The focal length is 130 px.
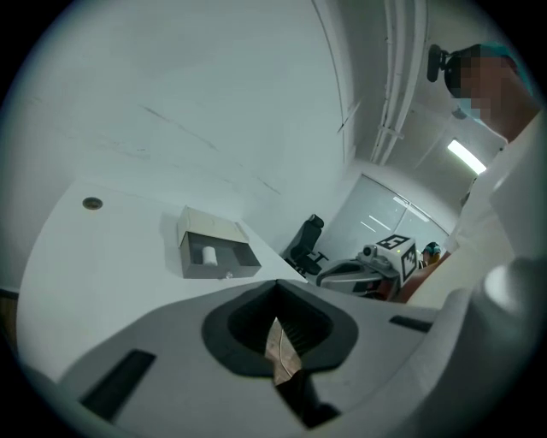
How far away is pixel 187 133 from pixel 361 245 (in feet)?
7.827

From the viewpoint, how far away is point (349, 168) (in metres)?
2.078

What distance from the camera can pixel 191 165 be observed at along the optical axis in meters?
0.420

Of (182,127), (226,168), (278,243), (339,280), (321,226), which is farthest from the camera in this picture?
(321,226)

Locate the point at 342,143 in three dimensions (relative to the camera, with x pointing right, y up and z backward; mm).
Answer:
(792, 889, -1287)

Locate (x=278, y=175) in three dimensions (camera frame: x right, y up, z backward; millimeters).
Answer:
(22, 291, -844)

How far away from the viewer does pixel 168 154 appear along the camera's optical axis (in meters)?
0.333

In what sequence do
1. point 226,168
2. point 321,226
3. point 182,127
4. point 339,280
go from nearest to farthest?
1. point 339,280
2. point 182,127
3. point 226,168
4. point 321,226

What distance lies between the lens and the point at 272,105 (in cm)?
48.9

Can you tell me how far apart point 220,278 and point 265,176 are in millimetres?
620

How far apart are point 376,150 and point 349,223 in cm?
129.3

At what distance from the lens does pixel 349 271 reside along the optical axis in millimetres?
208

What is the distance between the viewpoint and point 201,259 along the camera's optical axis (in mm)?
312

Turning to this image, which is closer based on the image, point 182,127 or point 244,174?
point 182,127

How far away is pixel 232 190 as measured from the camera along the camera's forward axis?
640 millimetres

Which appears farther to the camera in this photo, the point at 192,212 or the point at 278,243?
the point at 278,243

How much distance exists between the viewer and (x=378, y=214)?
1.782 metres

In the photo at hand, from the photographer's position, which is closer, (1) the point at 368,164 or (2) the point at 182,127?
(2) the point at 182,127

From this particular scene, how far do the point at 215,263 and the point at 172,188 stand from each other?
351mm

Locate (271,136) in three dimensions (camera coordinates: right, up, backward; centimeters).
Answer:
(-1.8, 43.0, -60.4)

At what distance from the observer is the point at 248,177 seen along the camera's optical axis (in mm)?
668

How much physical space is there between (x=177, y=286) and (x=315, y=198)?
165.9cm

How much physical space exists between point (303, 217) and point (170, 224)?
1.590m
